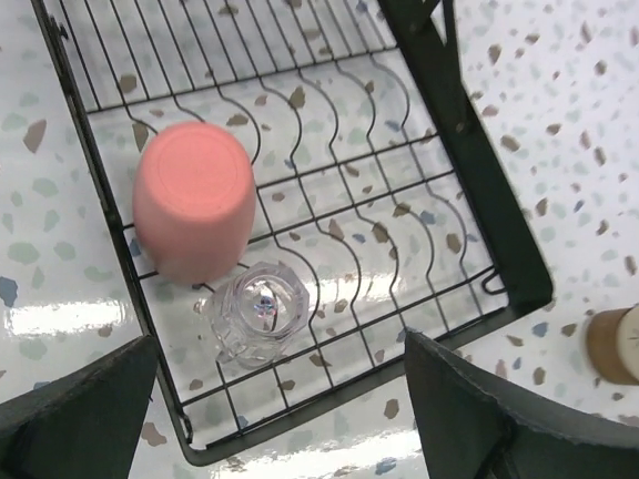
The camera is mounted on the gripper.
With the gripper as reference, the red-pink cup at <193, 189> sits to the left.
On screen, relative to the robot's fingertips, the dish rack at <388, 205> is higher.
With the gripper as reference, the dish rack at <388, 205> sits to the right.
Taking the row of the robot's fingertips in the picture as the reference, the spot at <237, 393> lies below it.
